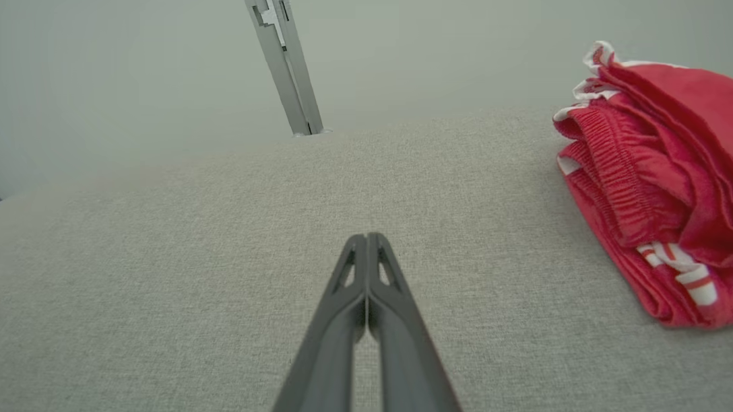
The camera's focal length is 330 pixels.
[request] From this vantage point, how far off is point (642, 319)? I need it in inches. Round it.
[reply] 7 in
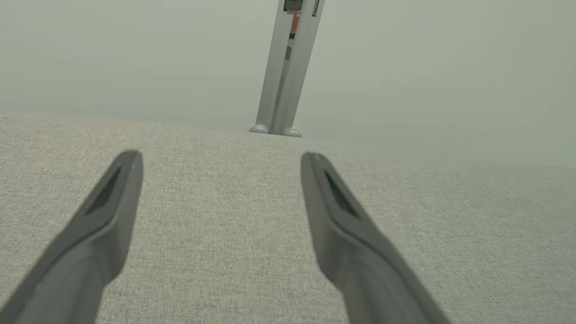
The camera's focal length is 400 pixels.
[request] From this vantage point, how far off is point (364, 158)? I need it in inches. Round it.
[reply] 19 in
